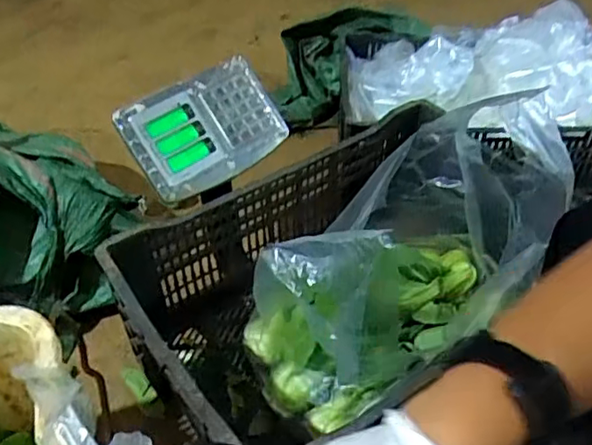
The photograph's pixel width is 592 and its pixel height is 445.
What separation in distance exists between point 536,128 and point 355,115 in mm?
642

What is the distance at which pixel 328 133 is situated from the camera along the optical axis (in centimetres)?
150.7

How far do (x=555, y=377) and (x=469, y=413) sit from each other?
5.5 centimetres

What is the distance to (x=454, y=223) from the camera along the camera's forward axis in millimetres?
877

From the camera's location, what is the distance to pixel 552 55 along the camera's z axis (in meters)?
1.321

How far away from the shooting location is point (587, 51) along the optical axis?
129.0cm

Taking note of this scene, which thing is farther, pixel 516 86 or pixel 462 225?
pixel 516 86

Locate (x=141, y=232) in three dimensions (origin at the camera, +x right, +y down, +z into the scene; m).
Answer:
(-0.200, 0.013, 0.769)

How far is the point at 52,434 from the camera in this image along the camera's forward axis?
0.512 meters

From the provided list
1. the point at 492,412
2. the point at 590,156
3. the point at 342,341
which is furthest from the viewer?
the point at 590,156

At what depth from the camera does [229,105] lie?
35.77 inches

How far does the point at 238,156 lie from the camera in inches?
36.02

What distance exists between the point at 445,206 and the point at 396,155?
0.449ft

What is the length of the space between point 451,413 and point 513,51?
1.246 meters

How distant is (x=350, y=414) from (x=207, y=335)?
0.304 m

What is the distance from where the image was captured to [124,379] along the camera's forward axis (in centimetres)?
97.9

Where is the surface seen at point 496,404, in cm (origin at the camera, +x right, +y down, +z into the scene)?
(10.2, 9.3, 30.3)

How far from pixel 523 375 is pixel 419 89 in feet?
3.588

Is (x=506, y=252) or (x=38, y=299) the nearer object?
(x=506, y=252)

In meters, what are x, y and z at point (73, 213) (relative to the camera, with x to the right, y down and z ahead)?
(-0.379, -0.016, 1.011)

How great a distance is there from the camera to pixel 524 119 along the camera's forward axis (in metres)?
0.616

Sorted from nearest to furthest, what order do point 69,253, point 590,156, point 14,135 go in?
point 69,253
point 590,156
point 14,135

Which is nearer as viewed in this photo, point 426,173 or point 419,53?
point 426,173
